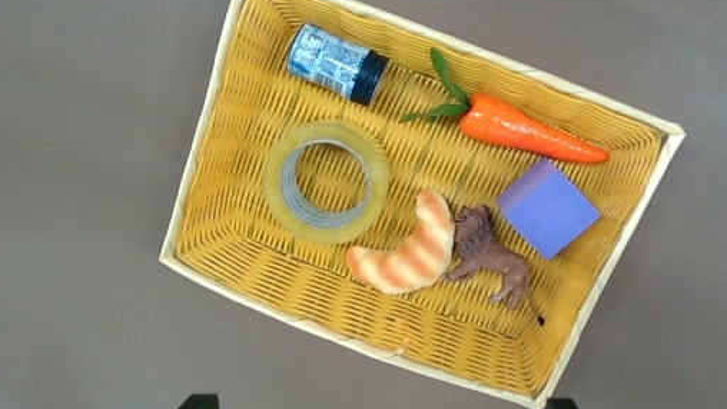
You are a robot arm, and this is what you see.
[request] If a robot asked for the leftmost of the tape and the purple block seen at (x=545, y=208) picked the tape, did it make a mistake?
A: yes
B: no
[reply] B
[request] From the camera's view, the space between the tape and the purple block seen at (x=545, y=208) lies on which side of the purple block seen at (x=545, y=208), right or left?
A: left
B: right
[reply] A
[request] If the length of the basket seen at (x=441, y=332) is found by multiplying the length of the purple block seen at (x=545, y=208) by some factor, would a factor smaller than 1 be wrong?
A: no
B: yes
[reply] B
